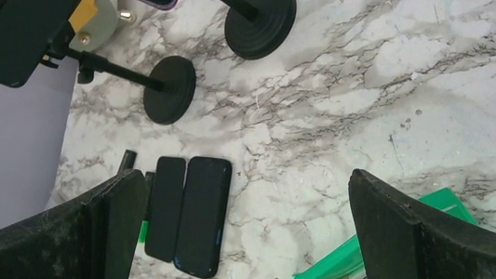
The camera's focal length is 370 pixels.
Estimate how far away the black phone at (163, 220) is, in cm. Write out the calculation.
Actual size ~ 14.3 cm
Edge pixels: (158, 257), (172, 157)
Apparent size = sqrt((172 - 158)**2 + (257 - 157)**2) = 101 px
Depth = focal length * actual size / apparent size = 370 * 14.3 / 101 = 52.4 cm
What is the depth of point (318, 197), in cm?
39.0
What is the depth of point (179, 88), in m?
0.552
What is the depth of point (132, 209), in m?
0.131
